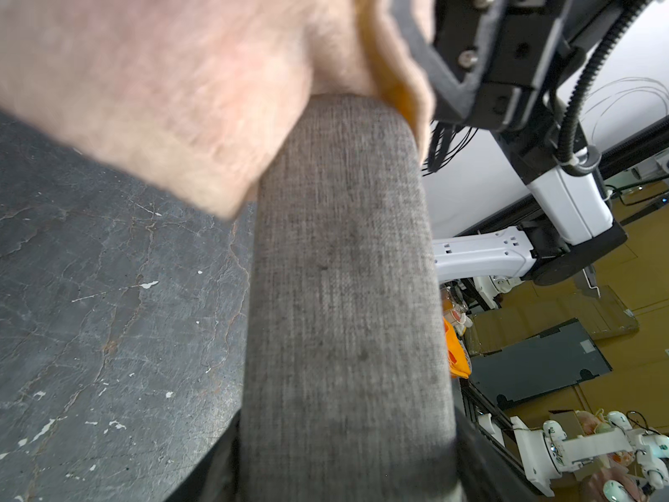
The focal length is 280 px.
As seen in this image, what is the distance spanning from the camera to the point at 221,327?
33.4 cm

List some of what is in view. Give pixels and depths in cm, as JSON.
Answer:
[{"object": "case", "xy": [345, 283], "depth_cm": 8.2}]

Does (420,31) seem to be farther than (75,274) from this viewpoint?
No

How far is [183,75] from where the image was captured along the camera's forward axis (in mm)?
64

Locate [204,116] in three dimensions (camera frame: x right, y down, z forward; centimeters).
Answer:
(-3.1, -3.0, 7.1)

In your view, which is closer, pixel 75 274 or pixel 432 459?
pixel 432 459

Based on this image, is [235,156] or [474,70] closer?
[235,156]

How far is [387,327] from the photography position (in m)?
0.08

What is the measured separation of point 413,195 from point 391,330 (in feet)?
0.14

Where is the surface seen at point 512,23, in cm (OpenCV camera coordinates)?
(8.4, -10.0, 12.7)

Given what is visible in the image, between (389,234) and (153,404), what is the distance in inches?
10.93

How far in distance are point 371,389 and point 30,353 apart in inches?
11.00

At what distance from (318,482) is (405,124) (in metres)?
0.11

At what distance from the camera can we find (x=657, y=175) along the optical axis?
0.51 m

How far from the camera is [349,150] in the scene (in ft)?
0.31

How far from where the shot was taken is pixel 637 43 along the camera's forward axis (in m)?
0.44

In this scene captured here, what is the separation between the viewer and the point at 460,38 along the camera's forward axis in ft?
0.41

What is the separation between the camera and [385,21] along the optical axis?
0.278 feet
